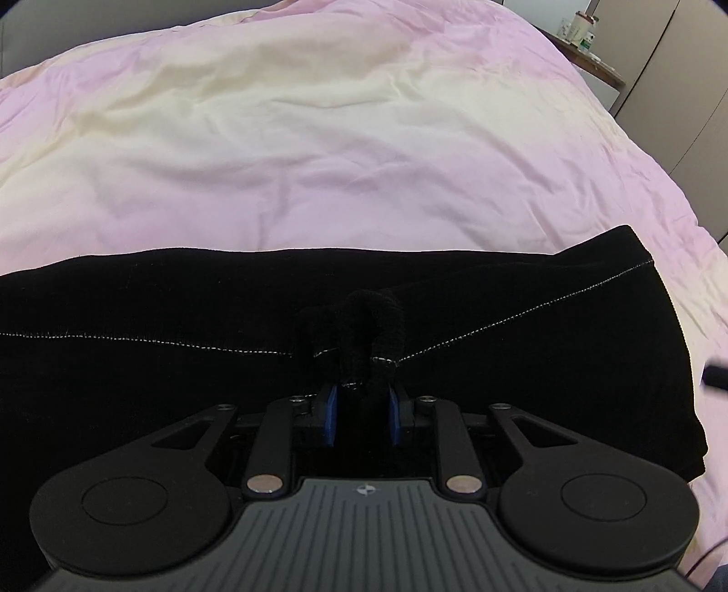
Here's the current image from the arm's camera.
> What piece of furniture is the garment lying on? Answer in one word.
Bed
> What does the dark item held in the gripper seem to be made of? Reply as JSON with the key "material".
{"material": "fabric"}
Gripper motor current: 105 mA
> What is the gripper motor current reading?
105 mA
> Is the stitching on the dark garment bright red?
No, the stitching on the dark garment is white or pale, not bright red.
> Which is farther from the spot the photo was taken from, the pink bed cover near (319, 137) or the surface at (301, 211)? Return JSON.
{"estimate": "pink bed cover near (319, 137)"}
